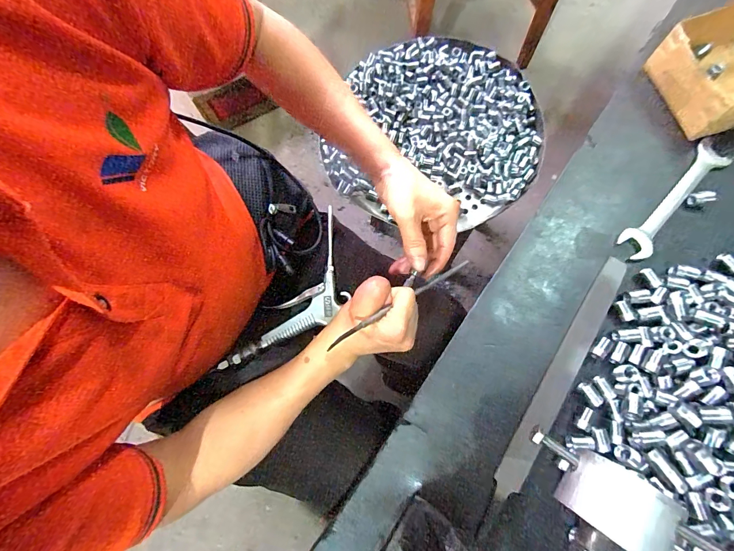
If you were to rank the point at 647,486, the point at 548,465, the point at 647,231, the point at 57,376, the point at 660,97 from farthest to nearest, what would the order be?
the point at 660,97
the point at 647,231
the point at 548,465
the point at 57,376
the point at 647,486

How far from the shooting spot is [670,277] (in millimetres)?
353

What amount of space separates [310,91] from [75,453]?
348mm

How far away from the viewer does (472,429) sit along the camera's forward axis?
329 mm

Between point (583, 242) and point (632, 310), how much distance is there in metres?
0.08

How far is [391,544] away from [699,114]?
1.734 ft

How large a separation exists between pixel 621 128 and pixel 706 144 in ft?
0.30

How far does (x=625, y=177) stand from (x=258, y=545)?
102.2cm

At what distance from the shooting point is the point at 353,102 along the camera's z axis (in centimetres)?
36.3

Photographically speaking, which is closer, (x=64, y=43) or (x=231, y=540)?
(x=64, y=43)

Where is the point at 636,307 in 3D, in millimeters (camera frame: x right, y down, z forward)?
(265, 31, 345)

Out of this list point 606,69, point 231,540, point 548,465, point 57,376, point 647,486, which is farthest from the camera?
point 606,69

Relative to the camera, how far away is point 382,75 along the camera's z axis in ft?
2.15

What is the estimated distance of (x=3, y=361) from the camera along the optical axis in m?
0.16

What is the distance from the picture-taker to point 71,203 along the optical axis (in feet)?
0.59

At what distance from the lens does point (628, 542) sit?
0.15 m

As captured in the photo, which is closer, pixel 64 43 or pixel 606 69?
pixel 64 43

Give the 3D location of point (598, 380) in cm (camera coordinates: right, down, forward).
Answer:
(21.7, 9.9, 33.0)

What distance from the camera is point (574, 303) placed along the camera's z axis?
0.35 metres

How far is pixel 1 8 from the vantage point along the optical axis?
143 millimetres

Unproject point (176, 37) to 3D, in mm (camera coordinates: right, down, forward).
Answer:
(-125, -156, 231)

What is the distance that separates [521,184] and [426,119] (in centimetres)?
20.8

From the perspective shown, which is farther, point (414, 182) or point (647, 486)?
point (414, 182)
